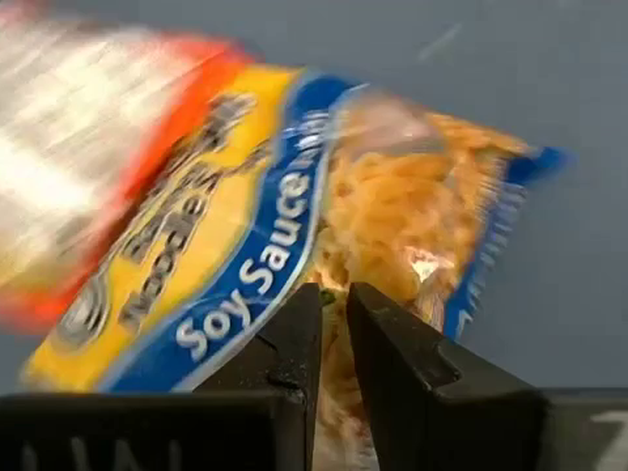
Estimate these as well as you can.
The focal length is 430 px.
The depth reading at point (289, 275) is 5 in.
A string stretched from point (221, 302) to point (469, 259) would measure 3 in.
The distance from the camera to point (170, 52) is 6 in.
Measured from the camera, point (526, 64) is 5 in away.
